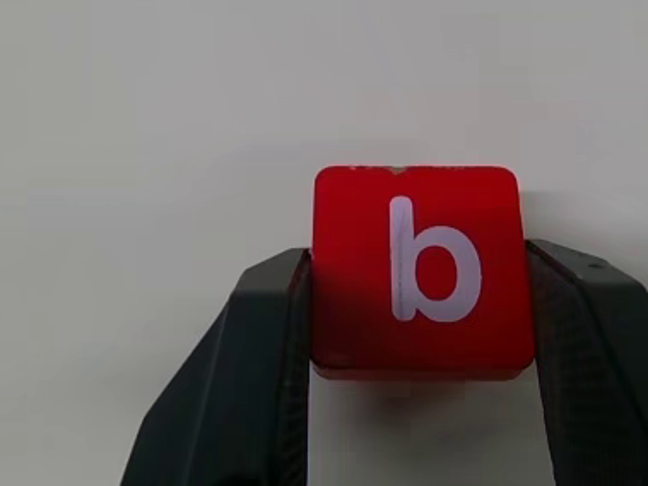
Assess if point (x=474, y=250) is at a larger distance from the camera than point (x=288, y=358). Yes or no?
Yes.
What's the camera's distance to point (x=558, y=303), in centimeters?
About 8.4 centimeters.
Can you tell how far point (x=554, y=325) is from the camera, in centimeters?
About 8.5 centimeters.
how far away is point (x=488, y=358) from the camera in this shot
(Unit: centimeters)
About 9.2 centimeters.
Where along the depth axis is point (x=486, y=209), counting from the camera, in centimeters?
About 9.8 centimeters.
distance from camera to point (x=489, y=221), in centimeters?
About 9.7 centimeters.
